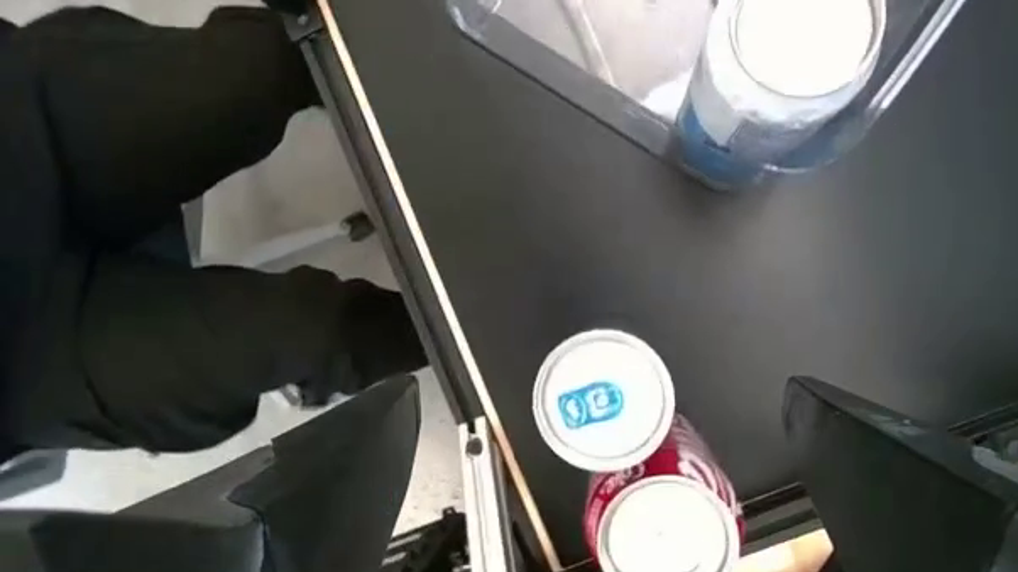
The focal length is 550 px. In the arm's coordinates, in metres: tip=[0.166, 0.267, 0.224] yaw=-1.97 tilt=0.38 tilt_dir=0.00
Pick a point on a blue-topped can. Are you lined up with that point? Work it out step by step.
Blue-topped can: at (602, 403)
Where the gripper would land: (617, 356)
Gap right in the picture ≈ -0.006 m
Gap up in the picture ≈ -0.018 m
Picture right, in the arm's axes = (cos(yaw), sin(yaw)) = (cos(-1.97), sin(-1.97)) = (-0.389, -0.921)
Picture up, in the arm's axes = (-sin(yaw), cos(yaw)) = (0.921, -0.389)
Move = gap right × picture right + gap up × picture up = -0.006 × (-0.389, -0.921) + (-0.018) × (0.921, -0.389) = (-0.014, 0.013) m
New position = tip + move = (0.166, 0.267) + (-0.014, 0.013) = (0.152, 0.280) m
Distance to move = √((-0.014)² + 0.013²) = 0.019 m
Lined up (within 0.02 m)? 0.019 < 0.02, so yes
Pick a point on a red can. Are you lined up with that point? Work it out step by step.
Red can: at (665, 525)
Where the gripper would land: (617, 356)
Gap right in the picture ≈ 0.018 m
Gap up in the picture ≈ -0.065 m
Picture right, in the arm's axes = (cos(yaw), sin(yaw)) = (cos(-1.97), sin(-1.97)) = (-0.389, -0.921)
Picture up, in the arm's axes = (-sin(yaw), cos(yaw)) = (0.921, -0.389)
Move = gap right × picture right + gap up × picture up = 0.018 × (-0.389, -0.921) + (-0.065) × (0.921, -0.389) = (-0.067, 0.009) m
New position = tip + move = (0.166, 0.267) + (-0.067, 0.009) = (0.099, 0.276) m
Distance to move = √((-0.067)² + 0.009²) = 0.068 m
Lined up (within 0.02 m)? 0.068 ≥ 0.02, so no
